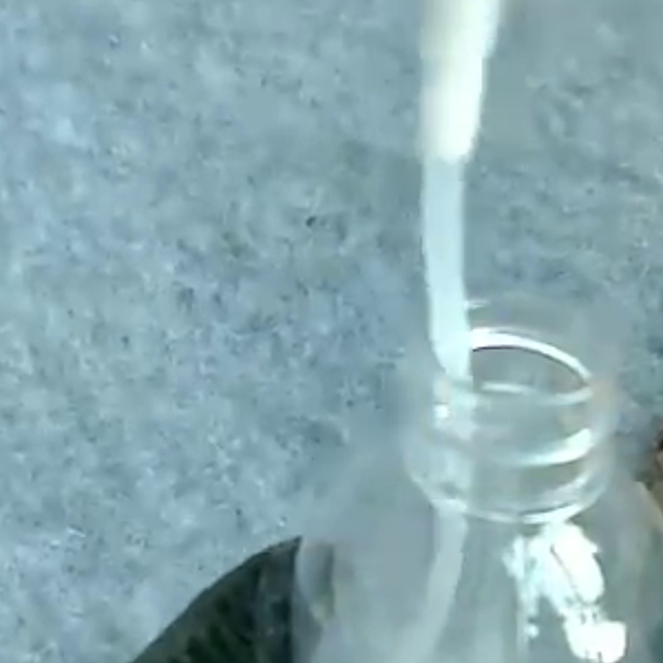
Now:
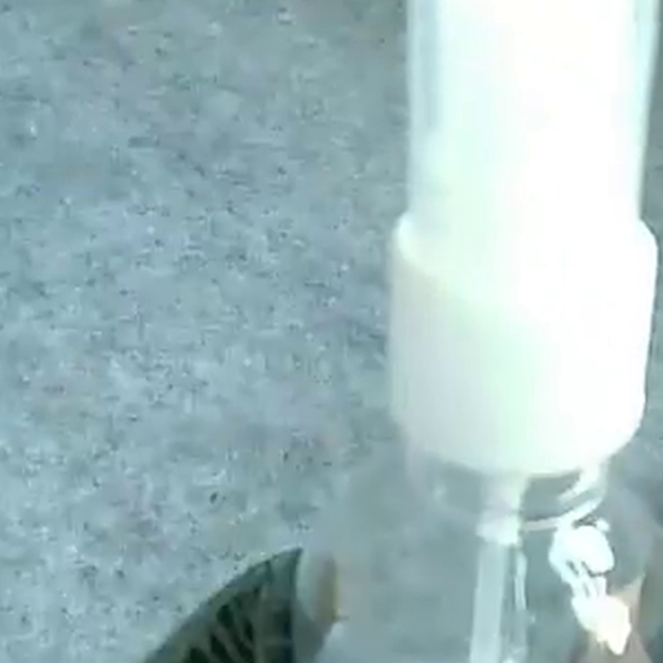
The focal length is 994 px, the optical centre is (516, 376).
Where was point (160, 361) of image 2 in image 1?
[250, 51]
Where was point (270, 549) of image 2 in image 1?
[368, 286]
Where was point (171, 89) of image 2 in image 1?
out of view
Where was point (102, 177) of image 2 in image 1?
out of view
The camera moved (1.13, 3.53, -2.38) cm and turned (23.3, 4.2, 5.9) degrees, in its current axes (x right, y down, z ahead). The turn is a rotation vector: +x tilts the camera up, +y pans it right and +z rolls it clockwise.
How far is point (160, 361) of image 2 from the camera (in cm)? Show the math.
Same point in image 1: (250, 51)
Lens distortion: small
Without the rotation = (250, 51) rotated by (-23.3, -4.2, -5.9) degrees = (171, 495)
Parallax in y = 495 - 361 = 134 px
Pixels from centre = 495 - 376 = 119 px
Depth = (focal length * move down - pixels from centre * move ahead) / parallax = (994 * 3.53 - 119 * (-2.38)) / 134 = (3508.82 - (-283.22)) / 134 = 3792.04 / 134 = 28.3 cm
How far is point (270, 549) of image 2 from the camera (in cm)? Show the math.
Same point in image 1: (368, 286)
Lens distortion: small
Without the rotation = (368, 286) rotated by (-23.3, -4.2, -5.9) degrees = (295, 724)
Parallax in y = 724 - 549 = 175 px
Pixels from centre = 724 - 376 = 348 px
Depth = (focal length * move down - pixels from centre * move ahead) / parallax = (994 * 3.53 - 348 * (-2.38)) / 175 = (3508.82 - (-828.24)) / 175 = 4337.06 / 175 = 24.8 cm
